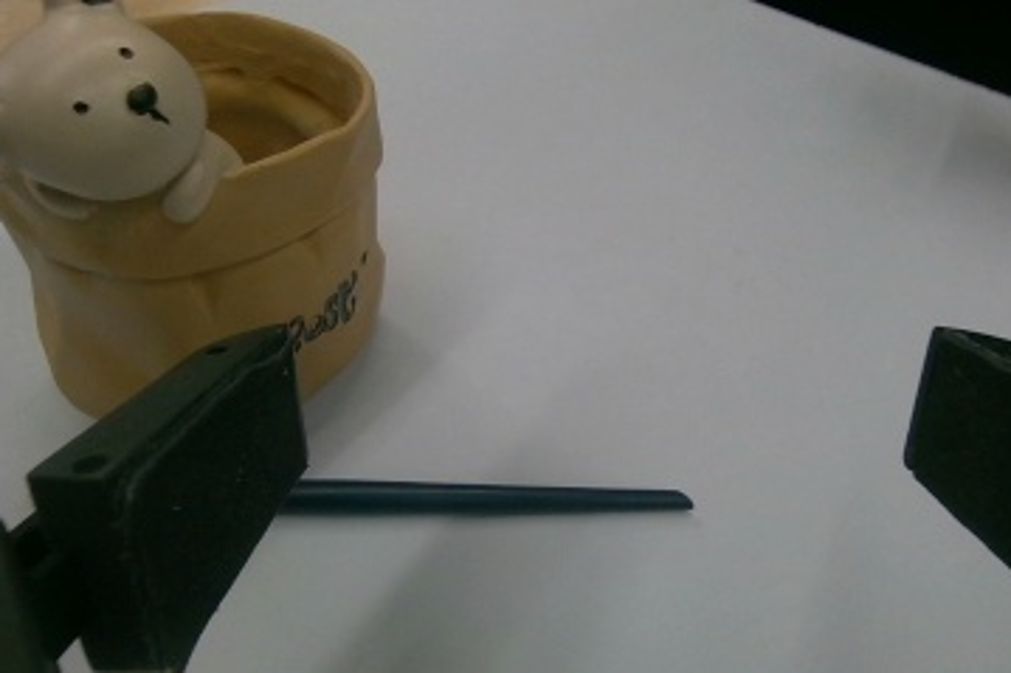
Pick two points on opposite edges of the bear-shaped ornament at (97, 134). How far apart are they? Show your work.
Physical size ≈ 3.2 cm
Endpoints: (36, 198), (175, 55)
Size in the image = √((175 − 36)² + (198 − 55)²) = 199 px
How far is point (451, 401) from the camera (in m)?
0.18
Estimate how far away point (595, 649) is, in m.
0.14
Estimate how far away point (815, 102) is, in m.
0.36
